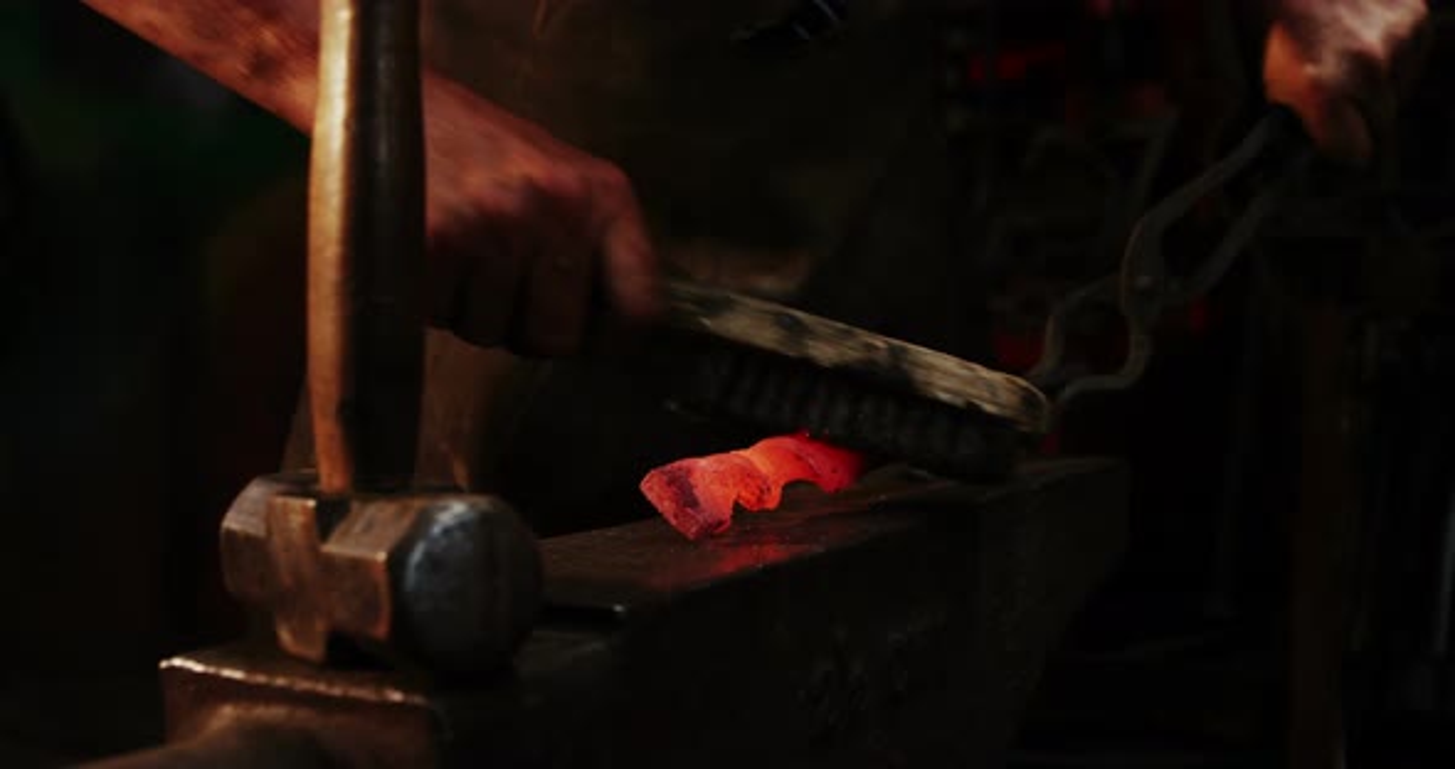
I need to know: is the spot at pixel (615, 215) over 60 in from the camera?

no

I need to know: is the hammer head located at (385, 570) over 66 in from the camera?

no

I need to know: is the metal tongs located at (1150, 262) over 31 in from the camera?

yes

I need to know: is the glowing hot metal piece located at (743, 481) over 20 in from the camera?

yes

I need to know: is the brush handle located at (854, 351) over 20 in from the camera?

yes

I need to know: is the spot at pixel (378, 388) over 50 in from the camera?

no

